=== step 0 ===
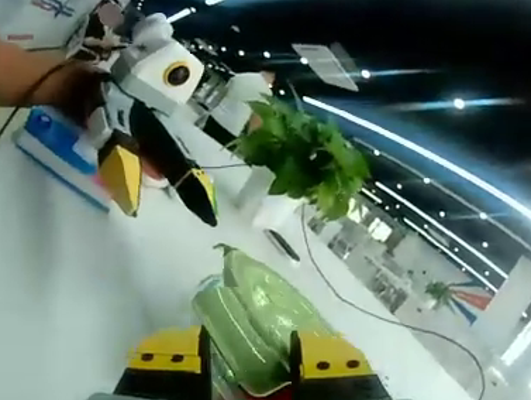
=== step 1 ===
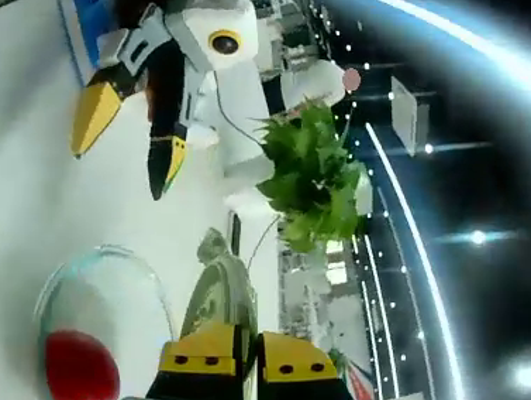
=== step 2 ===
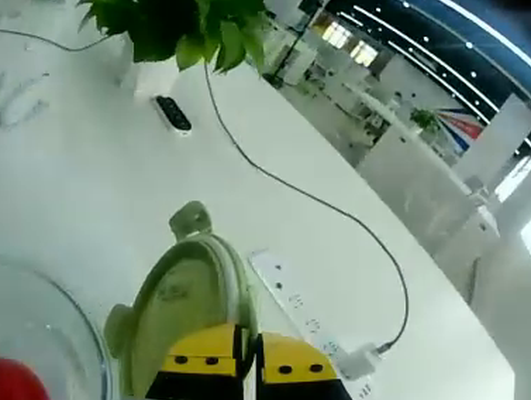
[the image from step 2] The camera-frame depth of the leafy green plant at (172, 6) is 38.4 cm.
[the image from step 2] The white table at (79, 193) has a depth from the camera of 32.5 cm.
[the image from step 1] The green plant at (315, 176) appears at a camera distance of 59.6 cm.
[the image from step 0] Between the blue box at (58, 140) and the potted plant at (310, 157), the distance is 49.6 cm.
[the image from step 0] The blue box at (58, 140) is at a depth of 24.3 cm.
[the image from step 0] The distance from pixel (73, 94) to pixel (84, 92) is 1.6 cm.
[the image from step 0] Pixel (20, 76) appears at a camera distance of 22.7 cm.
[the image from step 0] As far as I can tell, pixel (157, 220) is 37.3 cm from the camera.
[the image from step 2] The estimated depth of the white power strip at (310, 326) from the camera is 37.9 cm.
